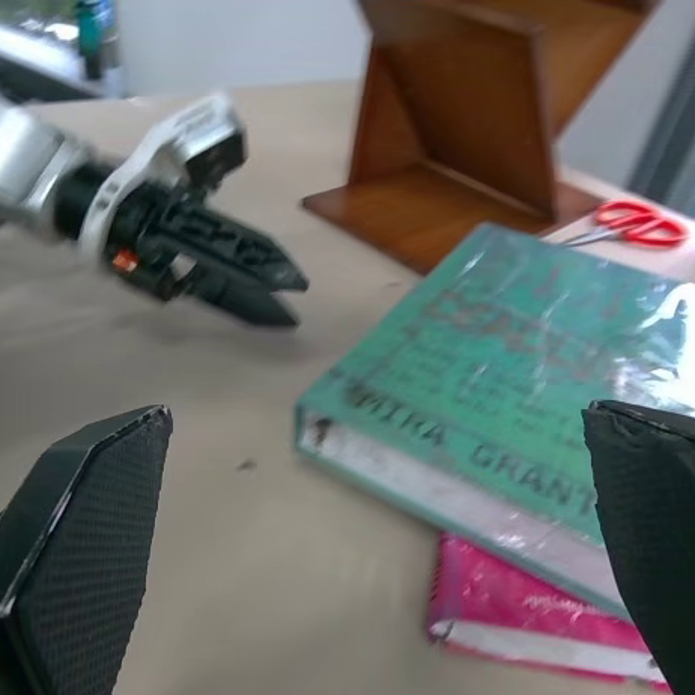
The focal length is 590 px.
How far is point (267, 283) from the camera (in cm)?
29.4
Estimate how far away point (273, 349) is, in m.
0.360
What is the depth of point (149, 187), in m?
0.309
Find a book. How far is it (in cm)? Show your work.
Position in the image: (491, 610)
Edge pixels: (433, 582), (628, 680)
Size in pixels = √((628 − 433)² + (680 − 582)²) = 218 px
True size ≈ 8.3 cm
Distance from the camera = focal length × true size ÷ size in pixels = 590 × 8.3 ÷ 218 = 22.5 cm
